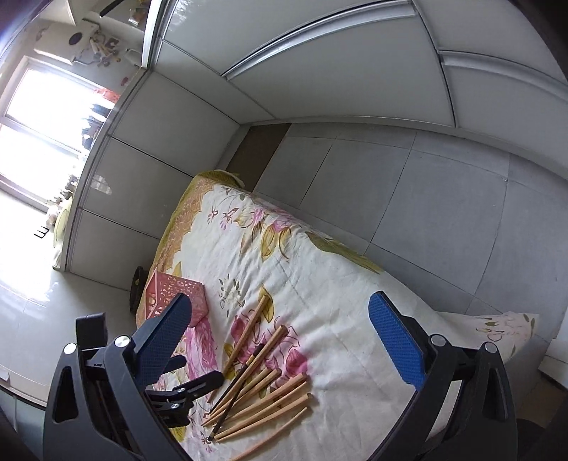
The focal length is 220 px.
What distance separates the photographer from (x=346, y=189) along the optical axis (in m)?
0.629

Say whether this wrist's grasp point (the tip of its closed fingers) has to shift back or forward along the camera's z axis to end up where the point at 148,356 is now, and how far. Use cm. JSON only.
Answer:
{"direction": "back", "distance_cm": 6.5}

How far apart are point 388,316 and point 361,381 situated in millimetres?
113

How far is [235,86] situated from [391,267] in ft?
2.758

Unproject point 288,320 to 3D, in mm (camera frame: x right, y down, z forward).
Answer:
(9, 97, 236)

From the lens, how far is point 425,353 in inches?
2.37

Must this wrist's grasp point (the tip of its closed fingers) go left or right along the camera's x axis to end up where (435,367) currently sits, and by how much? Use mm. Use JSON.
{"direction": "right", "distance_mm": 52}

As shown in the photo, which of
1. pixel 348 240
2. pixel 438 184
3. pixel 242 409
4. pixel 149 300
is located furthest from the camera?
pixel 348 240

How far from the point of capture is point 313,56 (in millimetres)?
389

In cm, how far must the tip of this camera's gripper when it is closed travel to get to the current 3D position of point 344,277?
9.9

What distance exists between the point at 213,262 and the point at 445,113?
0.593 m

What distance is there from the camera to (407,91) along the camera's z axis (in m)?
0.345

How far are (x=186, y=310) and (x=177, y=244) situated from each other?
51.4cm

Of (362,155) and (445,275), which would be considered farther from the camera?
(362,155)

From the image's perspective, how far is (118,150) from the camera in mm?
813

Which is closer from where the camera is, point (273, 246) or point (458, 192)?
point (273, 246)

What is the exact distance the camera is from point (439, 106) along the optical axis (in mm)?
318

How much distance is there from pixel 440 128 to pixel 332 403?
60.4 centimetres

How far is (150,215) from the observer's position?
1.047 meters

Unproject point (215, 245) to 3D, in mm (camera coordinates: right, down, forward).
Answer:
(-124, 21, 411)

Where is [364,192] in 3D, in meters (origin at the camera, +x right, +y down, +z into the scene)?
(0.239, -0.121, 0.582)

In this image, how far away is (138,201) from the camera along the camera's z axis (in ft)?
3.218

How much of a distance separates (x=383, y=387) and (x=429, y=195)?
472 mm

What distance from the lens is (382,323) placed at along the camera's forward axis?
0.316 ft

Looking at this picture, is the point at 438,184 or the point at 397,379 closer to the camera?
the point at 397,379

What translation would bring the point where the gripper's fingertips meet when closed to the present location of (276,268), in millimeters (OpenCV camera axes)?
(-6, 6, 146)

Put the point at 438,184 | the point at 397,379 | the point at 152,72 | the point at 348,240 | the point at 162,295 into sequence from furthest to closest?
the point at 152,72
the point at 348,240
the point at 438,184
the point at 162,295
the point at 397,379
